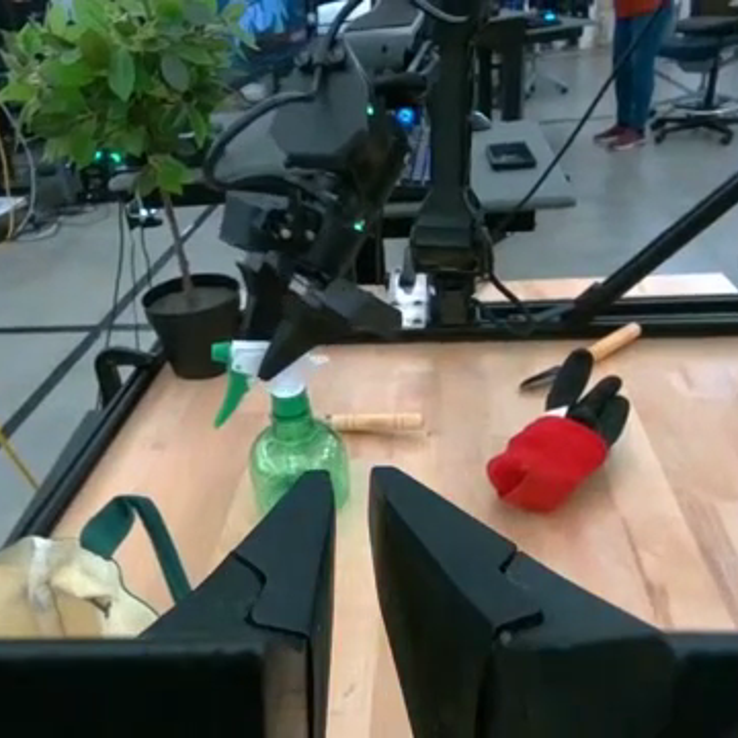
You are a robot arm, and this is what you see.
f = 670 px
### Find: distance between gripper tips and the green spray bottle. No need to be exact.
424 mm

